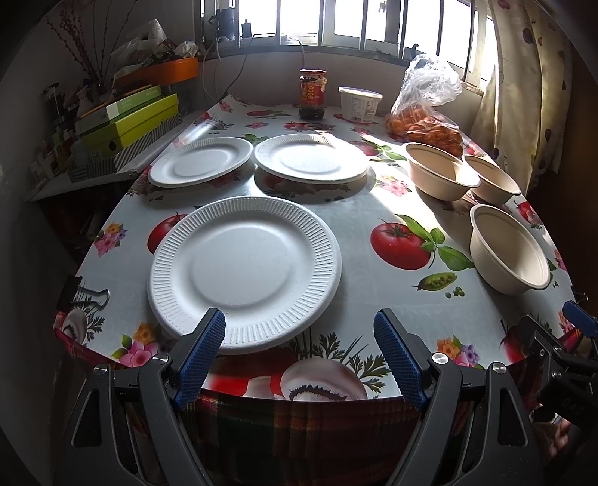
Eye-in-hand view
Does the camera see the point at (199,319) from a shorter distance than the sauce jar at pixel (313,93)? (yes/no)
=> yes
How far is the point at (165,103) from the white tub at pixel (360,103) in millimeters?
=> roughly 526 millimetres
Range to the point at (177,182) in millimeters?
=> roughly 271 millimetres
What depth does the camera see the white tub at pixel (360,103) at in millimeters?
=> roughly 477 millimetres
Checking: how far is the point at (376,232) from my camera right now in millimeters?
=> roughly 234 millimetres
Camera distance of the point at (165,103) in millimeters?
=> roughly 460 millimetres
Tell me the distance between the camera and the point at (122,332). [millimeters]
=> roughly 148 millimetres
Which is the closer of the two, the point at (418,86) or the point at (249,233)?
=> the point at (249,233)
